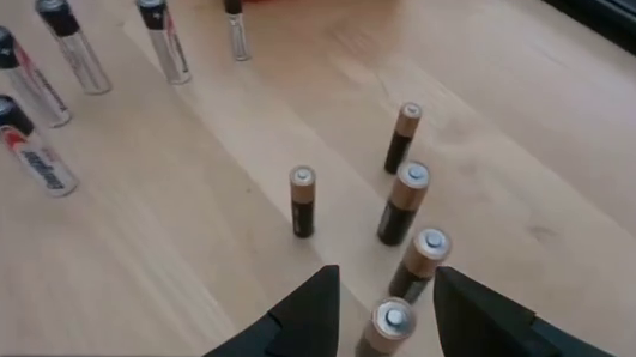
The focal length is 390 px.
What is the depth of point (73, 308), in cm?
15.7
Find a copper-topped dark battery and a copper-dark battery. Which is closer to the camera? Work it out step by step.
Copper-topped dark battery: at (411, 113), depth ≈ 17.7 cm
Copper-dark battery: at (413, 177), depth ≈ 14.8 cm
Depths: 14.8 < 17.7
Closer to the camera: copper-dark battery
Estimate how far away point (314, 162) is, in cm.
21.1
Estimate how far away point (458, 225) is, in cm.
19.9
